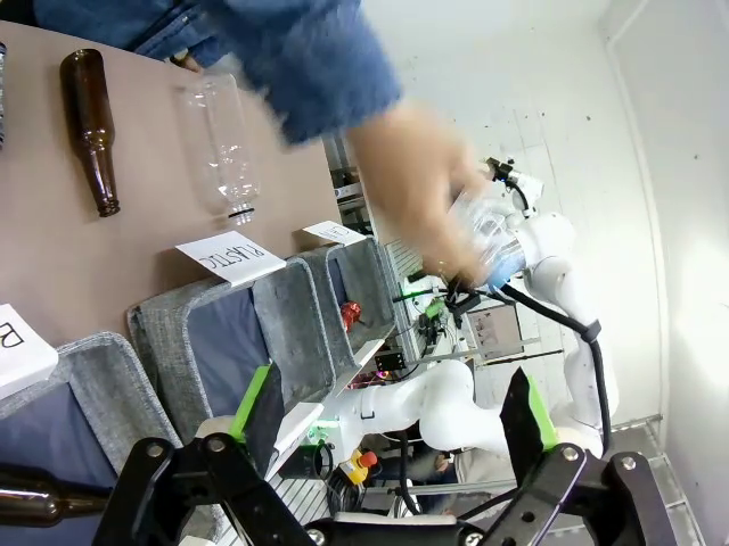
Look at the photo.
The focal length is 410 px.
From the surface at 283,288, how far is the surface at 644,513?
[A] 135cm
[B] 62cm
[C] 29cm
B
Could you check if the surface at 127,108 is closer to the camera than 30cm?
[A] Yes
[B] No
B
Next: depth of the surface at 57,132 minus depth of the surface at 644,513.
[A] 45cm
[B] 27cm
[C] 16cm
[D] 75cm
B
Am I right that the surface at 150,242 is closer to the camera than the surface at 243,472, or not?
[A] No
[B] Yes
A
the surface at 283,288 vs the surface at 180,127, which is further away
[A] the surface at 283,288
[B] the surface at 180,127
A
